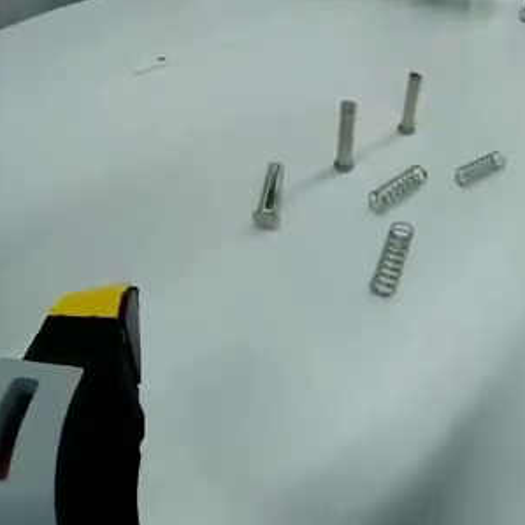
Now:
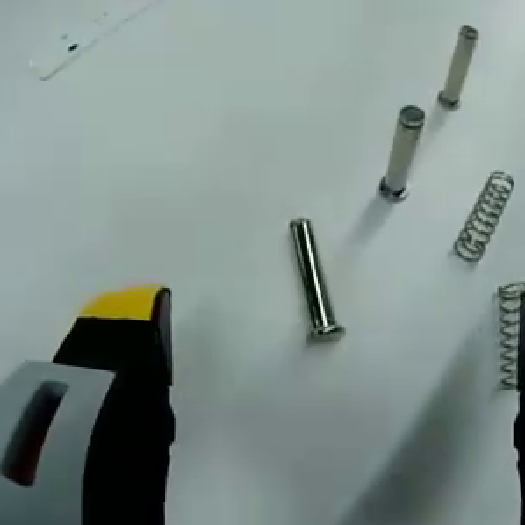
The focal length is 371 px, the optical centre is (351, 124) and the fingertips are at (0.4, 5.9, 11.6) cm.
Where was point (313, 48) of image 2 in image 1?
[327, 90]
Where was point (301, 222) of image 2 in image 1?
[276, 164]
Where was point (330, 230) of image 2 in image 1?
[292, 177]
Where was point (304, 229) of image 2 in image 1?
[277, 168]
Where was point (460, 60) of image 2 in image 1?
[411, 97]
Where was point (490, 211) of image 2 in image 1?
[401, 190]
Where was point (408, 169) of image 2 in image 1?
[349, 146]
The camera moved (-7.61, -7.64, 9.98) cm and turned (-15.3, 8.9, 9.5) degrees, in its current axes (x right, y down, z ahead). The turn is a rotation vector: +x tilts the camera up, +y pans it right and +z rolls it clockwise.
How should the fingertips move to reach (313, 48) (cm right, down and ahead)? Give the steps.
In image 1: (327, 90)
Lens distortion: small
With the camera's turn undone = (327, 90) rotated by (15.3, -8.9, -9.5) degrees = (250, -7)
Parallax in x = 250 - 313 = -63 px
Pixels from centre = 250 - 351 = -101 px
Depth = (focal length * move right - pixels from centre * move ahead) / parallax = (371 * (-7.61) - (-101) * 9.98) / (-63) = (-2823.31 - (-1007.98)) / (-63) = -1815.33 / (-63) = 28.8 cm
Right of the camera = (x - centre x) * depth / focal length = (313 - 351) * 28.8 / 371 = -2.9 cm
Down from the camera = (y - centre y) * depth / focal length = (48 - 124) * 28.8 / 371 = -5.9 cm
From the fingertips = (right, down, depth) - fingertips = (-2.9, -5.9, 28.8) - (0.4, 5.9, 11.6) = (-3.3, -11.8, 17.2) cm
Is that point where the fingertips would close? no
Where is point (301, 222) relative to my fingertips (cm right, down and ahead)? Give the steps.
In image 1: (276, 164)
Lens distortion: small
With the camera's turn undone = (276, 164) rotated by (15.3, -8.9, -9.5) degrees = (213, 82)
Parallax in y = 82 - 222 = -140 px
Pixels from centre = 82 - 124 = -42 px
Depth = (focal length * move down - pixels from centre * move ahead) / parallax = (371 * (-7.64) - (-42) * 9.98) / (-140) = (-2834.44 - (-419.16)) / (-140) = -2415.28 / (-140) = 17.3 cm
Right of the camera: about -2.4 cm
Down from the camera: about 4.7 cm
From the fingertips = (right, down, depth) - fingertips = (-2.4, 4.7, 17.3) - (0.4, 5.9, 11.6) = (-2.8, -1.2, 5.7) cm
Is that point where the fingertips would close? no
